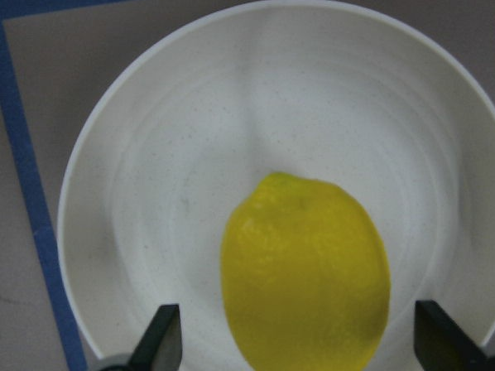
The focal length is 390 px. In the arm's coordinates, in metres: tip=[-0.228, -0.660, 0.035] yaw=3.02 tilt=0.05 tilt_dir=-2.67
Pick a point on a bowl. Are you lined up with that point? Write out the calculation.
Bowl: pixel (324, 89)
Going straight down, the gripper lands at: (294, 310)
Offset right in the picture: about 0.018 m
Offset up in the picture: about 0.093 m
Picture right, in the arm's axes = (cos(yaw), sin(yaw)) = (cos(3.02), sin(3.02)) = (-0.993, 0.121)
Picture up, in the arm's axes = (-sin(yaw), cos(yaw)) = (-0.121, -0.993)
Move = offset right * picture right + offset up * picture up = 0.018 * (-0.993, 0.121) + 0.093 * (-0.121, -0.993) = (-0.029, -0.090) m
Goal = tip + move = (-0.228, -0.660) + (-0.029, -0.090) = (-0.257, -0.750) m
Length of the move = sqrt((-0.029)^2 + (-0.090)^2) = 0.095 m
Lined up (within 0.02 m)? 0.095 >= 0.02, so no
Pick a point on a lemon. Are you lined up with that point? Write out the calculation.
Lemon: pixel (306, 275)
Going straight down, the gripper lands at: (294, 310)
Offset right in the picture: about 0.001 m
Offset up in the picture: about 0.025 m
Picture right, in the arm's axes = (cos(yaw), sin(yaw)) = (cos(3.02), sin(3.02)) = (-0.993, 0.121)
Picture up, in the arm's axes = (-sin(yaw), cos(yaw)) = (-0.121, -0.993)
Move = offset right * picture right + offset up * picture up = 0.001 * (-0.993, 0.121) + 0.025 * (-0.121, -0.993) = (-0.004, -0.025) m
Goal = tip + move = (-0.228, -0.660) + (-0.004, -0.025) = (-0.232, -0.685) m
Length of the move = sqrt((-0.004)^2 + (-0.025)^2) = 0.025 m
Lined up (within 0.02 m)? 0.025 >= 0.02, so no
